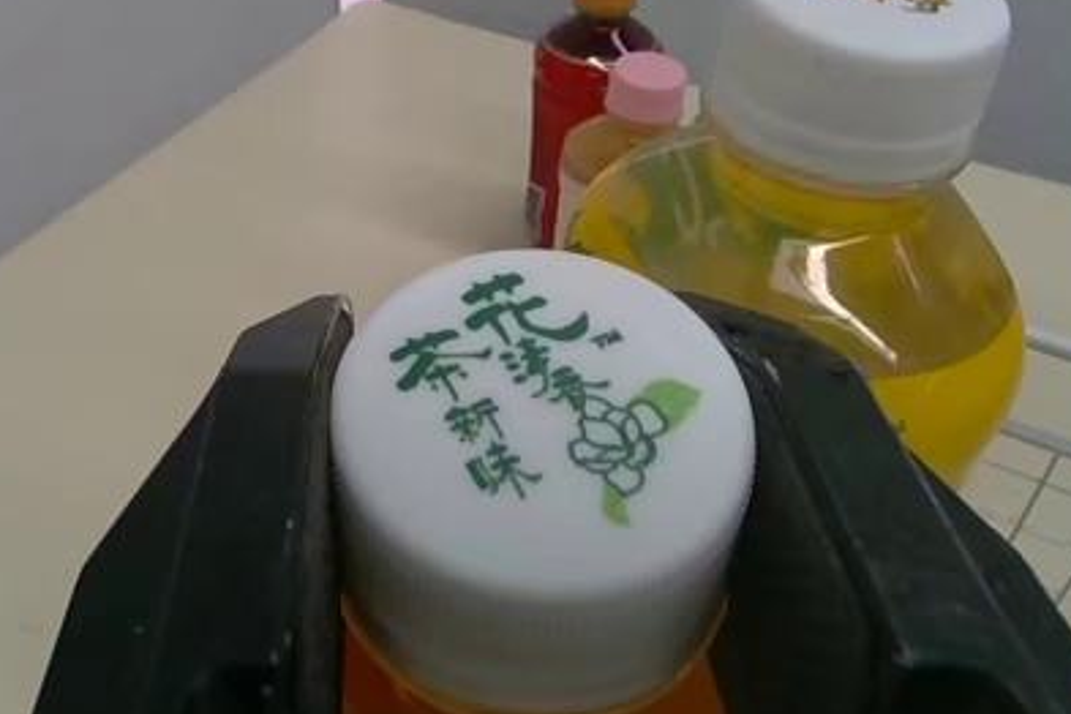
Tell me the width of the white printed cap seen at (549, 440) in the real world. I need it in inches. Around 1.1in.
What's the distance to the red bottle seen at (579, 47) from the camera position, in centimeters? Around 49.2cm.
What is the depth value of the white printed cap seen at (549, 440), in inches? Around 2.9in.
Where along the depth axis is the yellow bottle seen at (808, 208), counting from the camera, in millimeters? Around 101mm.
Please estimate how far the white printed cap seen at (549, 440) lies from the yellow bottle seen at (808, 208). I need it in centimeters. Around 4.3cm.
